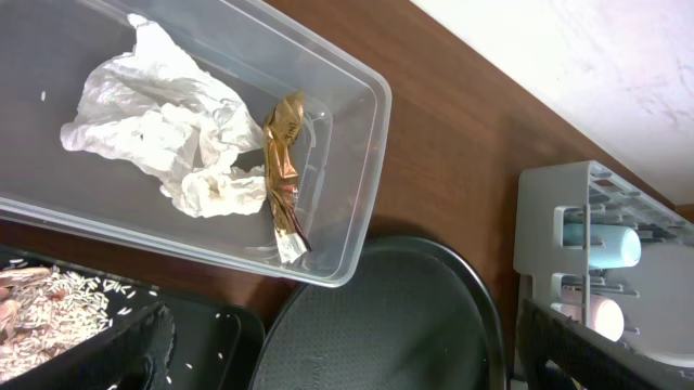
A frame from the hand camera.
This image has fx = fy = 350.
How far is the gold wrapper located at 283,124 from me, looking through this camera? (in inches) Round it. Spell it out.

thirteen inches

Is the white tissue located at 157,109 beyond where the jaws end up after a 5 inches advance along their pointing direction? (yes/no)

yes

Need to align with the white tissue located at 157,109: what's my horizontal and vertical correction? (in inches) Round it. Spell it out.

left: six inches and up: one inch

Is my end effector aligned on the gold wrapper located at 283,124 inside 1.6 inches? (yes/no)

no

